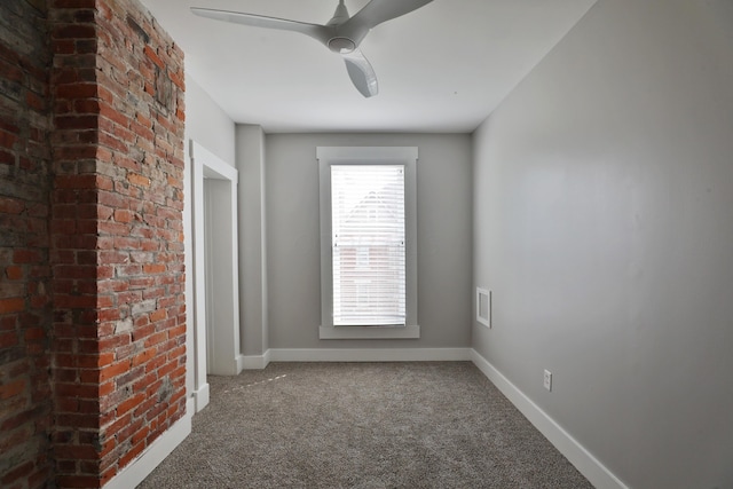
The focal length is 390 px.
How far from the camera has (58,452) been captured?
1739 millimetres

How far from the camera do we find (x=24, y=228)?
1.65 metres

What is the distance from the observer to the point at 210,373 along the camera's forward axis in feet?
12.4

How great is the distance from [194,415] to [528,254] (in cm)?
271

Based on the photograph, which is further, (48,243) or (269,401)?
(269,401)

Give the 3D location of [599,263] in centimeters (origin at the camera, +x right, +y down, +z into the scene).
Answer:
(120, 10, 200)

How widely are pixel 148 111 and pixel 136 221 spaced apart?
2.04 feet

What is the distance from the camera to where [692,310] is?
1442 millimetres

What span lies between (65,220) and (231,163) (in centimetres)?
216

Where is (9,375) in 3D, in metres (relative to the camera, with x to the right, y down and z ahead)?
(-1.43, 0.52, 1.56)

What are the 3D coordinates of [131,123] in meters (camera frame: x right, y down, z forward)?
(-1.20, -0.62, 1.99)

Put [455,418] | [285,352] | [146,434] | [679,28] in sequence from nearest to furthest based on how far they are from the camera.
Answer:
[679,28] → [146,434] → [455,418] → [285,352]

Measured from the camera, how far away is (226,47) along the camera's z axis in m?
2.42

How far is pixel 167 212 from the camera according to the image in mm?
2344

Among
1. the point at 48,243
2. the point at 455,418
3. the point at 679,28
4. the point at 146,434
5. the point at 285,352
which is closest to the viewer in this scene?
the point at 679,28

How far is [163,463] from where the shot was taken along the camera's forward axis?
88.0 inches

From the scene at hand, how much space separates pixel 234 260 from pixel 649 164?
10.8 ft

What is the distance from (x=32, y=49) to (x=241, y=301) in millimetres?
2695

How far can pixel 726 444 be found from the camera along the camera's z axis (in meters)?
1.30

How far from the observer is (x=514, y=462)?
2227mm

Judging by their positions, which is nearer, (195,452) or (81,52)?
(81,52)

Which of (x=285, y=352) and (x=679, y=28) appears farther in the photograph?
(x=285, y=352)

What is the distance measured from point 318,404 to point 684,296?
97.5 inches
